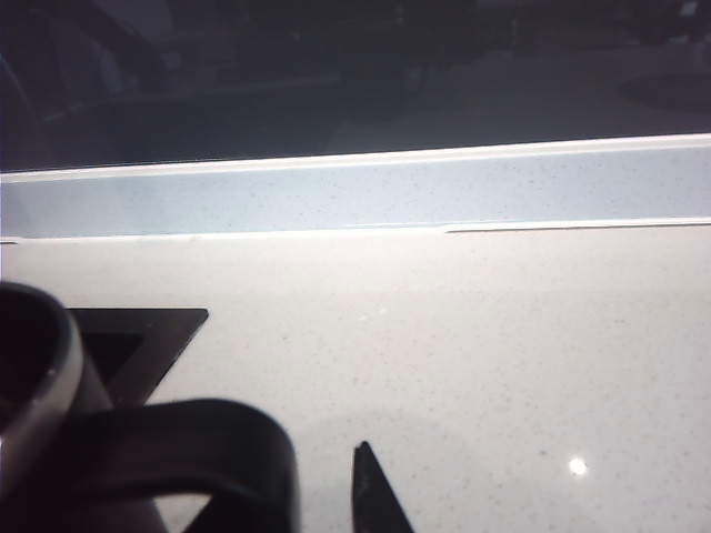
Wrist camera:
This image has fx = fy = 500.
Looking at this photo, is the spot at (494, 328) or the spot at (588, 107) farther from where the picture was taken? The spot at (588, 107)
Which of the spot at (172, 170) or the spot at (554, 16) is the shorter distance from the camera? The spot at (554, 16)
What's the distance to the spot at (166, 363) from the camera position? 26.1 cm
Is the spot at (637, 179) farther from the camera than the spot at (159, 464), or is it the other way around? The spot at (637, 179)
